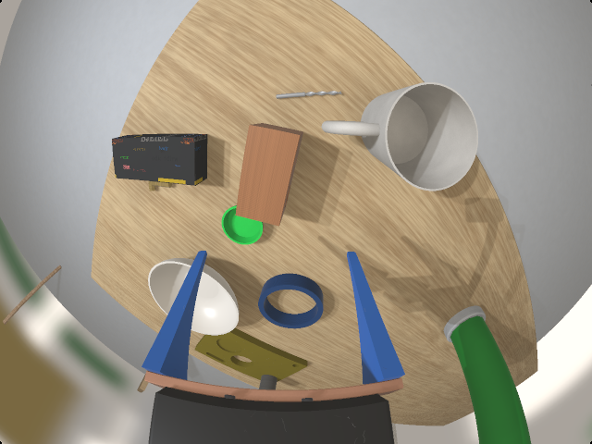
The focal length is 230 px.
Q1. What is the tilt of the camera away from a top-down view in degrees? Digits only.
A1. 26

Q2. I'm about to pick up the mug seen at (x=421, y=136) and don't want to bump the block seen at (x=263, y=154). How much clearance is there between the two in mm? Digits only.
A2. 19

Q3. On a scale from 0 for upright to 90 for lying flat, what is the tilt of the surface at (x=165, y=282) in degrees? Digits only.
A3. 40

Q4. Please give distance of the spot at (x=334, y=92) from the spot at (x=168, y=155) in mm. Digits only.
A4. 185

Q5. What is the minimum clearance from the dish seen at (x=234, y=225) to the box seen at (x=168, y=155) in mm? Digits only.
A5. 44

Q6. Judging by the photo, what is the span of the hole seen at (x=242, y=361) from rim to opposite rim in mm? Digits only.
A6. 50

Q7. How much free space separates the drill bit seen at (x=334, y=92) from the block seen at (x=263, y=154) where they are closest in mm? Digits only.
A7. 28

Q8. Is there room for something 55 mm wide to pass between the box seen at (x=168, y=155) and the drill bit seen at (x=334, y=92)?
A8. yes

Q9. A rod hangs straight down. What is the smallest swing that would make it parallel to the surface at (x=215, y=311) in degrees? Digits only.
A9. 50

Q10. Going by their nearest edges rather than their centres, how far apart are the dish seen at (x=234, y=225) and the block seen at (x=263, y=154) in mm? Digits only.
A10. 6

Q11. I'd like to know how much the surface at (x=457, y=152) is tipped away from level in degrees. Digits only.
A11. 90

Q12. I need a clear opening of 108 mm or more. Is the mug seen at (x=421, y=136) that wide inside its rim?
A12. no

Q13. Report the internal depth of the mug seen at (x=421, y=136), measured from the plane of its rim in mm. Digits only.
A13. 88

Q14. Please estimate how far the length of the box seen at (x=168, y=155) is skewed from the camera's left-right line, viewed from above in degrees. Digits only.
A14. 7

